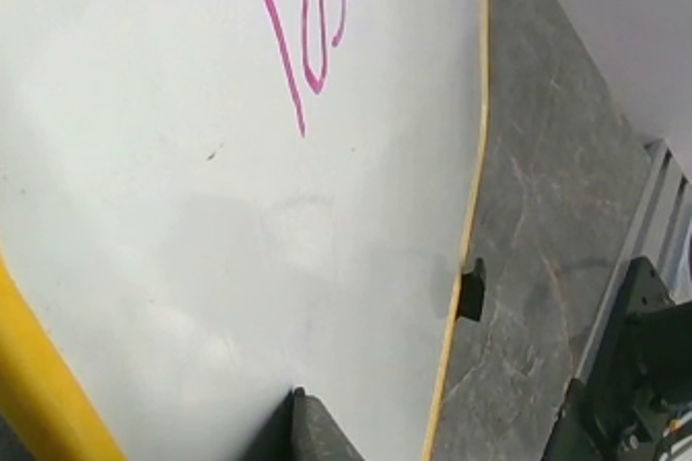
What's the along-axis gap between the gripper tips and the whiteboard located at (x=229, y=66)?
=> approximately 1.3 centimetres
